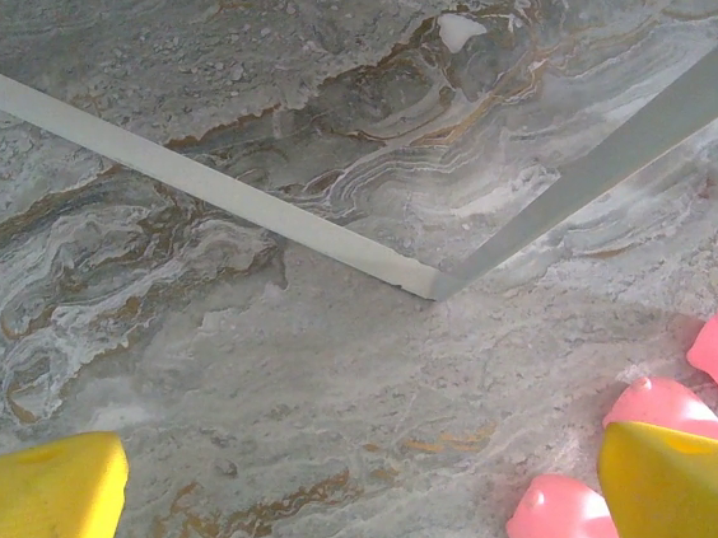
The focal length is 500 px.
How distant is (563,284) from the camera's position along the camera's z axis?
19.4 cm

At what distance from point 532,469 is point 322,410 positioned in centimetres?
7.7

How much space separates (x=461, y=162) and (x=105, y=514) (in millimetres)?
166

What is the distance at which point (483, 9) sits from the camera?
0.723 ft

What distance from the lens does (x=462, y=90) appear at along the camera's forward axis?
208mm

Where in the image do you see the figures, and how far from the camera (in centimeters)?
(564,524), 14.7 centimeters

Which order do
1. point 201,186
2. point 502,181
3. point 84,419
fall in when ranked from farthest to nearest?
point 502,181
point 201,186
point 84,419

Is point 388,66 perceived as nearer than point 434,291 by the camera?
No

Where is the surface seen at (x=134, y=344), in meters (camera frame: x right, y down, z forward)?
(-0.075, 0.025, 0.164)

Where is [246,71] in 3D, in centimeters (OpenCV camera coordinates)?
(-4.4, -7.8, 19.5)

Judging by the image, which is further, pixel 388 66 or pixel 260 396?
pixel 388 66

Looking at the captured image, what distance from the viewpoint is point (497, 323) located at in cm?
18.6

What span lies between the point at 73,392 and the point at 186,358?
0.120 ft

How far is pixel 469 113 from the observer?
20.6 cm

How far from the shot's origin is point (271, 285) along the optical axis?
17.6cm

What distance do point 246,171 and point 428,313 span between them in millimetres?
85

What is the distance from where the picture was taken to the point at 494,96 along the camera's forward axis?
0.690ft

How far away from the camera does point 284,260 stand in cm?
17.9
